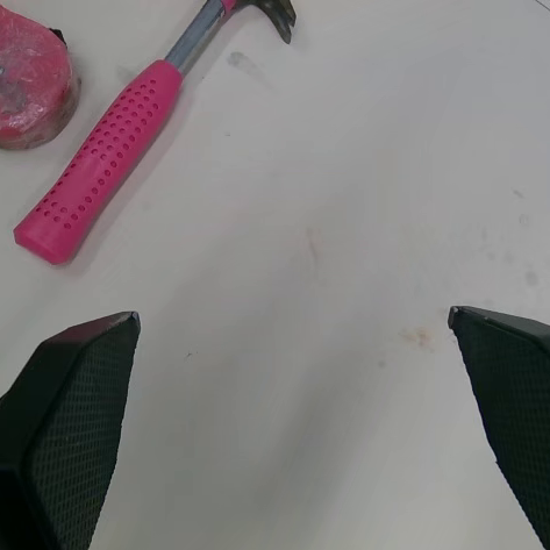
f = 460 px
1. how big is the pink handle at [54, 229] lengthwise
Estimated 10.5 centimetres.
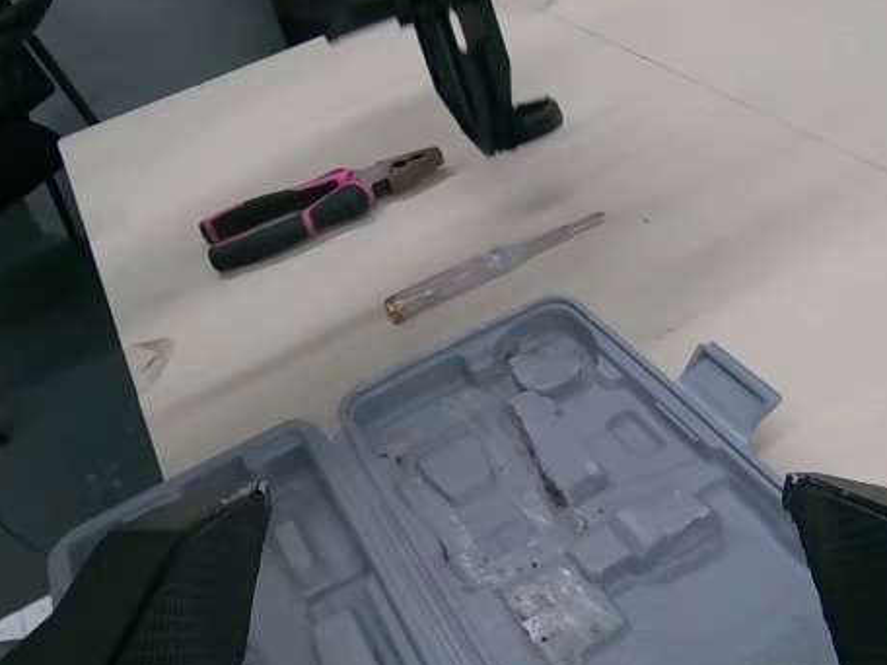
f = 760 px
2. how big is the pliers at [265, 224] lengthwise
Estimated 15.5 centimetres.
